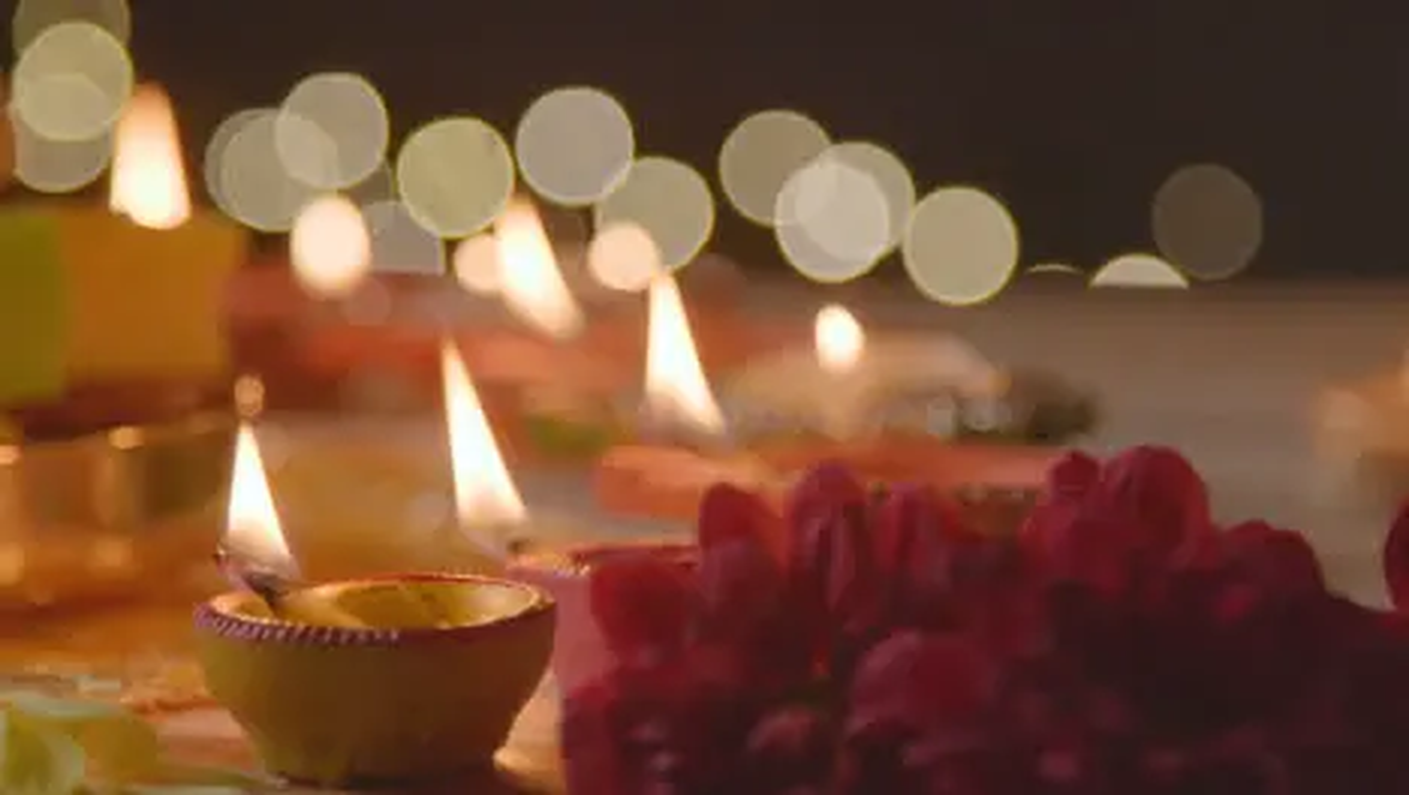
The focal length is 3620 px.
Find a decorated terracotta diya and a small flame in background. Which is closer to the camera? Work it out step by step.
Decorated terracotta diya: pixel (377, 673), depth ≈ 64.2 cm
Small flame in background: pixel (477, 456), depth ≈ 71.1 cm
Compare the depths: 64.2 < 71.1
Answer: decorated terracotta diya
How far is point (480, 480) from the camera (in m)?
0.710
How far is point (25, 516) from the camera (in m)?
0.779
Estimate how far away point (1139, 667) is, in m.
0.587
